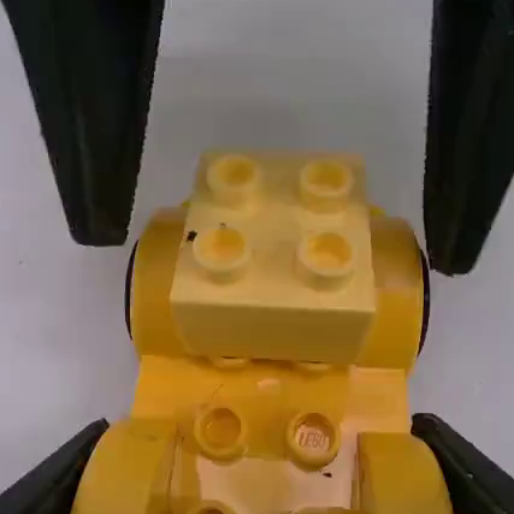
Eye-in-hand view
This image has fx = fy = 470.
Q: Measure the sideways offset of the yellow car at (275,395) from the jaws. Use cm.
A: 0.2 centimetres right
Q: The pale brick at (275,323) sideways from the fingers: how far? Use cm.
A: 0.2 centimetres right
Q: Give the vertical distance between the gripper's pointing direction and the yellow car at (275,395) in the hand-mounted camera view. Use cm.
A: 1.6 centimetres up
